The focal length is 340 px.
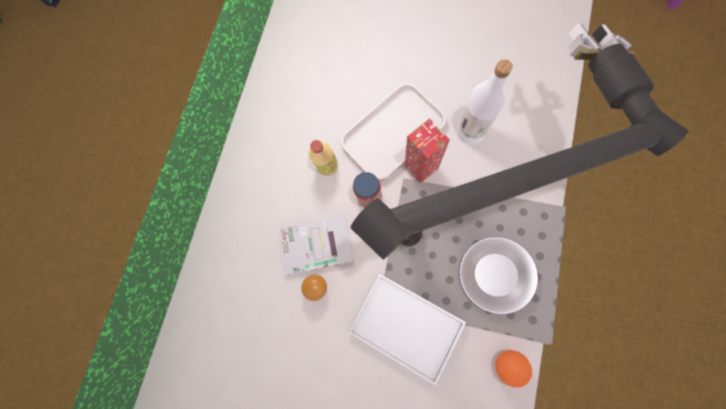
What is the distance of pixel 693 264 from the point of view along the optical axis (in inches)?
57.31

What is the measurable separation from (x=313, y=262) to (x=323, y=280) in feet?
0.20

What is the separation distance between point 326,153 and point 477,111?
365 mm

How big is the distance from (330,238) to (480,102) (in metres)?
0.49

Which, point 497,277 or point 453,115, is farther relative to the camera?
point 453,115

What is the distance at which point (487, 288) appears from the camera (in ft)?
2.79

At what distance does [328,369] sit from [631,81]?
2.795 ft

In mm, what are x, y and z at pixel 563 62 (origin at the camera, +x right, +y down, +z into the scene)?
(564, -400, 964)

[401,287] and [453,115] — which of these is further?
[453,115]

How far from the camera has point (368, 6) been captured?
3.484 feet

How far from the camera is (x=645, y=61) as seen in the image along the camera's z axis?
1.66m

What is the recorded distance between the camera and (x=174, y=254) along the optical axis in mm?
897

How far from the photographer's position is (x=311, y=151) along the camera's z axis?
0.84 m

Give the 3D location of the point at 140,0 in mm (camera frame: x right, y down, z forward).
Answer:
(-1314, -1204, 2026)

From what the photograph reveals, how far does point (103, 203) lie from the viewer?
177.1 cm

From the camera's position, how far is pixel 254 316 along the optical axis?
2.936ft

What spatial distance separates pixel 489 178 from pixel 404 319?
0.52 meters

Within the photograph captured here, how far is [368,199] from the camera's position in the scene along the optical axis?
0.82 m

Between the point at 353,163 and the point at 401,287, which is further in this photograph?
the point at 353,163

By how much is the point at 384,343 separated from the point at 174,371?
1.795 feet

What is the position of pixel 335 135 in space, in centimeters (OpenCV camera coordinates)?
(-7.8, -19.6, 98.1)
